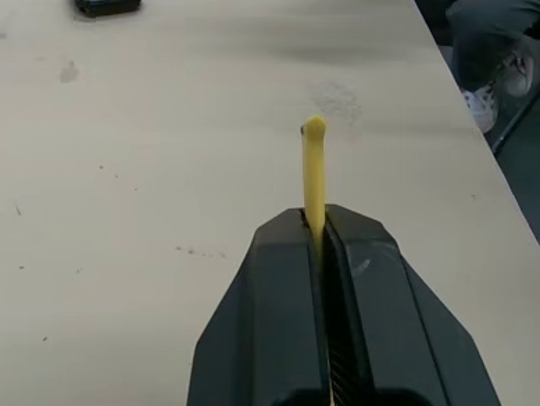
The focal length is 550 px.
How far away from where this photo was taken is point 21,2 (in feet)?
1.04

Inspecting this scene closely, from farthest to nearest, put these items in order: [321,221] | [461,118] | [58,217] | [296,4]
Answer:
[296,4] > [461,118] > [58,217] > [321,221]

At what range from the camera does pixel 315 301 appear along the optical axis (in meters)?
0.07

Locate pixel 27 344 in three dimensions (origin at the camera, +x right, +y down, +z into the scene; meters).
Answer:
(-0.076, 0.044, 0.172)

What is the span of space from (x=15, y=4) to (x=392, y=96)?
224 mm

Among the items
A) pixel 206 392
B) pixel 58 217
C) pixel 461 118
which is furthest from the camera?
pixel 461 118

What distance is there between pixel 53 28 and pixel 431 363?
0.30 m

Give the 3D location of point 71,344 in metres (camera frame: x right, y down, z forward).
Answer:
(-0.063, 0.044, 0.173)

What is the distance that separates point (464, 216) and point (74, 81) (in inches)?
7.70

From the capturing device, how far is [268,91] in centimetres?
28.0

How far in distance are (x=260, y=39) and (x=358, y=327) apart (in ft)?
0.89

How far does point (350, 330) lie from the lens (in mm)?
68

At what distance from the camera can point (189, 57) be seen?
11.58 inches

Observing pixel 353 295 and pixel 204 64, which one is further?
pixel 204 64

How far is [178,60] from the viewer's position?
0.29 m

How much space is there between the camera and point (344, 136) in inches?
10.32

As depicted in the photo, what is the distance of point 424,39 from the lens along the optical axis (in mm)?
337

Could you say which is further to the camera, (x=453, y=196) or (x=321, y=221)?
(x=453, y=196)

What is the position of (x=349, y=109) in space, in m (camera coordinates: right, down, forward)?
(0.039, -0.048, 0.277)

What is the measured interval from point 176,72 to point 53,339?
0.514ft

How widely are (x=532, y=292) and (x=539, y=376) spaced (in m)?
0.04

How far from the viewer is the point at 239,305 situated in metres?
0.07

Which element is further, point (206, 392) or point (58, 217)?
point (58, 217)
